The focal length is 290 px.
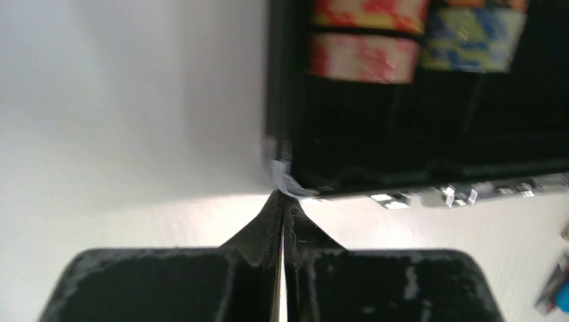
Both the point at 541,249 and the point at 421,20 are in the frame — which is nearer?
the point at 421,20

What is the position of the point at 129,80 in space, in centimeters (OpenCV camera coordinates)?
(-6.4, -3.3, 11.7)

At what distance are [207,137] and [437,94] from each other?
0.113 metres

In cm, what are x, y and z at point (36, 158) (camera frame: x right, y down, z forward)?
(-10.4, -0.1, 11.9)

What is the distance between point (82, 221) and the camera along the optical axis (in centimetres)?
13.4

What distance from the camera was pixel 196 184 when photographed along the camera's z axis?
0.143 meters

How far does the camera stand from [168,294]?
31mm

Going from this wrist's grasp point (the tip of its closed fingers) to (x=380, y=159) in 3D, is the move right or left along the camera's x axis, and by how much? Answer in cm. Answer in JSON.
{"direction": "right", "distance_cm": 4.3}

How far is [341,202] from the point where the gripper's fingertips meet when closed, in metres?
0.042

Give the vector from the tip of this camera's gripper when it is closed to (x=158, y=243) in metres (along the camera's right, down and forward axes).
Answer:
(-0.065, 0.025, 0.001)

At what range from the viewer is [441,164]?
0.134 meters

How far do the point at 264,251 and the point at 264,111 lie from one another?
80 mm

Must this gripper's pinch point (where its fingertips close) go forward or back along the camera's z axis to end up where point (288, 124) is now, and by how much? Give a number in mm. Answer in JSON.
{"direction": "back", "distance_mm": 45}

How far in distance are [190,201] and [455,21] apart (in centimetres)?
13.7

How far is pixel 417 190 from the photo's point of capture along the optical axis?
0.132 m

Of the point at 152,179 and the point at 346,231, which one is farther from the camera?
the point at 346,231

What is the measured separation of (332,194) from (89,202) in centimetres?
11.1

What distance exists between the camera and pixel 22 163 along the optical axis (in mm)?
118

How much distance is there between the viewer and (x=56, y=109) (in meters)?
0.114

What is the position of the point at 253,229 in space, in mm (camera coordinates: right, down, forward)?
(-10, 22, 93)

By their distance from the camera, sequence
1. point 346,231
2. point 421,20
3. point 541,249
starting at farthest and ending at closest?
1. point 541,249
2. point 346,231
3. point 421,20

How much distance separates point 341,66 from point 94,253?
0.086 metres

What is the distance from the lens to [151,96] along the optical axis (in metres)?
0.122

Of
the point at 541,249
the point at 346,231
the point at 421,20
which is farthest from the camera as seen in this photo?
the point at 541,249

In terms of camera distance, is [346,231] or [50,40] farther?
[346,231]

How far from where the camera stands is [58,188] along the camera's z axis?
126mm

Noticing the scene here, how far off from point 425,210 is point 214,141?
14.7 cm
